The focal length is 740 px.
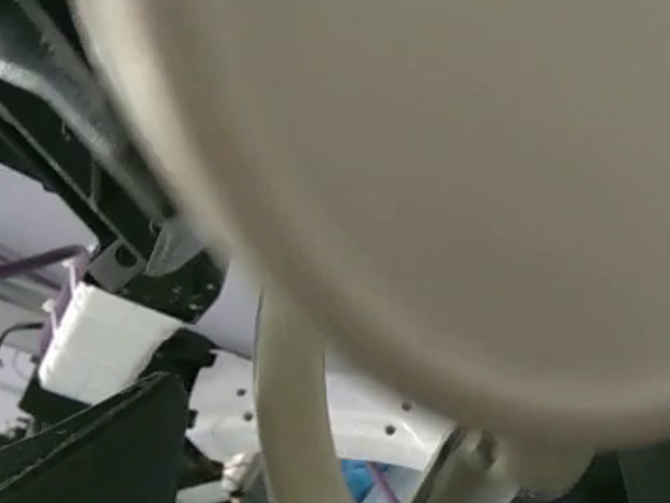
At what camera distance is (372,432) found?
48.5 centimetres

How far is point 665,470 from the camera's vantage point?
11.2cm

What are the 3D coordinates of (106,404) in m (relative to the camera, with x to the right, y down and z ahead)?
(-0.036, 0.025, 0.121)

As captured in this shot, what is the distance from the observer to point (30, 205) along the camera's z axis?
0.764 m

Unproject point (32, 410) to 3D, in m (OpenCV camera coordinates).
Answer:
(-0.191, 0.102, 0.486)

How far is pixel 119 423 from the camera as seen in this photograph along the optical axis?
0.381 ft

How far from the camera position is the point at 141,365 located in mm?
439

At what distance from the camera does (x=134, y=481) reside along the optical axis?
0.121 metres

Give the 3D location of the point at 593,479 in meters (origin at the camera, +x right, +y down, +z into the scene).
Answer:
(0.183, 0.162, 0.497)

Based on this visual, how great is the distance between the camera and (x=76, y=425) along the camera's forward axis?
0.376ft

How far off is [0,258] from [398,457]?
0.517m

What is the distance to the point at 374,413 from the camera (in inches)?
19.29

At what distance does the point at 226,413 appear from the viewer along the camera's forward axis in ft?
1.666
